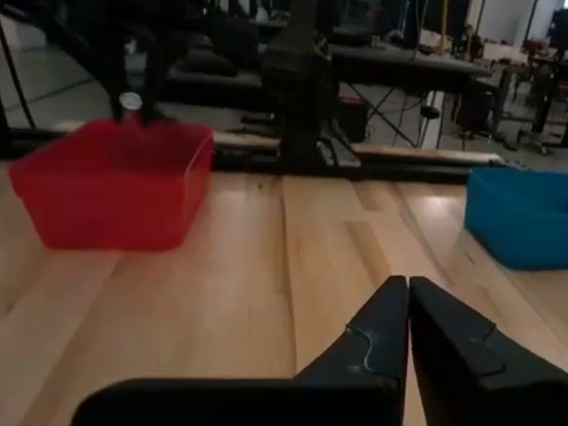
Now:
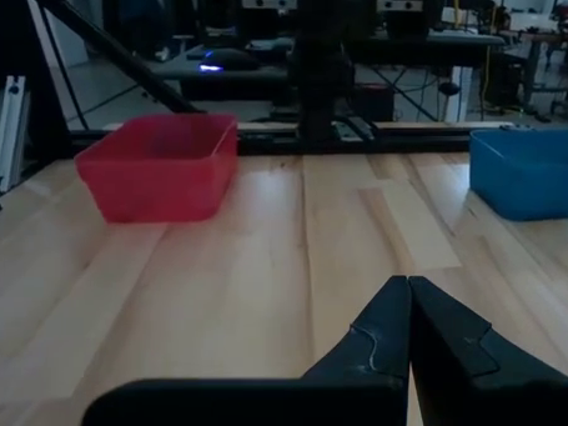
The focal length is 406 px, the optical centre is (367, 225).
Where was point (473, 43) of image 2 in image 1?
[458, 70]
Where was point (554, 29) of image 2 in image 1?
[524, 62]
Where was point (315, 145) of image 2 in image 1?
[294, 165]
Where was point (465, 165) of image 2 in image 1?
[457, 200]
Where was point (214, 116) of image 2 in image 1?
[187, 127]
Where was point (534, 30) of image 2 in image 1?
[506, 61]
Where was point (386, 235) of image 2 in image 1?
[379, 280]
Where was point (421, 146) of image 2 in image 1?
[409, 175]
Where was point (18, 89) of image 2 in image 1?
out of view
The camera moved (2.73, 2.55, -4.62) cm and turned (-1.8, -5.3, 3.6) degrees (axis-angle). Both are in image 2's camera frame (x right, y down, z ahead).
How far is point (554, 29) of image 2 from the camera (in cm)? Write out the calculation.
In image 1: (524, 62)
Lens distortion: small
Without the rotation = (524, 62) rotated by (1.8, 5.3, -3.6) degrees = (560, 29)
Disparity in x = 560 - 554 = 6 px, too small to triangulate
Depth: about 437.4 cm
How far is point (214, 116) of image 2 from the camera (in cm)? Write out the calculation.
In image 1: (187, 127)
Lens distortion: small
Without the rotation = (187, 127) rotated by (1.8, 5.3, -3.6) degrees = (223, 127)
Disparity in y = 127 - 116 = 11 px
Pixels from centre = 127 - 225 = -98 px
Depth = (focal length * move down - pixels from centre * move ahead) / disparity = (406 * 2.55 - (-98) * (-4.62)) / 11 = (1035.3 - 452.76) / 11 = 582.54 / 11 = 53.0 cm
